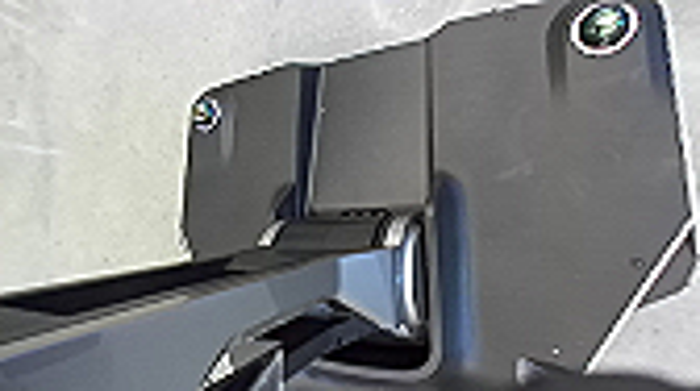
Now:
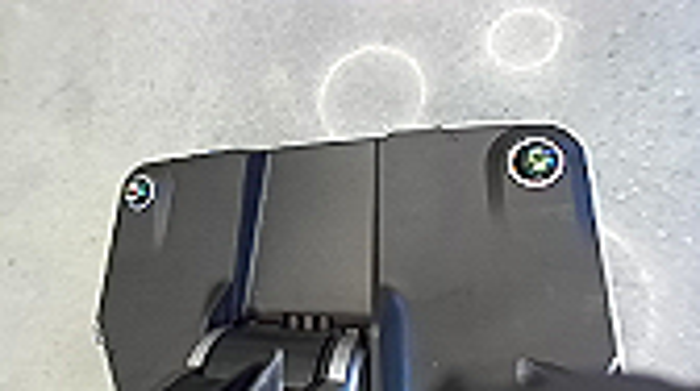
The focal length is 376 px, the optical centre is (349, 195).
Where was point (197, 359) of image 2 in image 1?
[267, 240]
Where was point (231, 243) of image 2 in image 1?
[291, 149]
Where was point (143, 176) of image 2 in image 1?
[208, 101]
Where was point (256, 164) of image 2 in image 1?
[310, 78]
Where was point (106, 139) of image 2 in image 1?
[174, 88]
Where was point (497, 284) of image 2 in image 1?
[558, 159]
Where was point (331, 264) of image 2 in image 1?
[386, 162]
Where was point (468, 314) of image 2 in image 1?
[527, 190]
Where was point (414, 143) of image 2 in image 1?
[467, 29]
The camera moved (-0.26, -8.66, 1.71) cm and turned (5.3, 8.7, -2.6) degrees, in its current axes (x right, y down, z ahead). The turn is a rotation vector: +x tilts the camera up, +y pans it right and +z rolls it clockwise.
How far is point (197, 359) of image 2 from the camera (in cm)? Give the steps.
Match in image 1: (267, 240)
Lens distortion: small
Without the rotation = (267, 240) rotated by (-5.3, -8.7, 2.6) degrees = (200, 273)
Parallax in y = 273 - 359 = -86 px
Pixels from centre = 273 - 195 = 78 px
Depth = (focal length * move down - pixels from centre * move ahead) / parallax = (376 * (-8.66) - 78 * 1.71) / (-86) = (-3256.16 - 133.38) / (-86) = -3389.54 / (-86) = 39.4 cm
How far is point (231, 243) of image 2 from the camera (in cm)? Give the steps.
Match in image 1: (291, 149)
Lens distortion: small
Without the rotation = (291, 149) rotated by (-5.3, -8.7, 2.6) degrees = (233, 179)
Parallax in y = 179 - 243 = -64 px
Pixels from centre = 179 - 195 = -16 px
Depth = (focal length * move down - pixels from centre * move ahead) / parallax = (376 * (-8.66) - (-16) * 1.71) / (-64) = (-3256.16 - (-27.36)) / (-64) = -3228.8 / (-64) = 50.5 cm
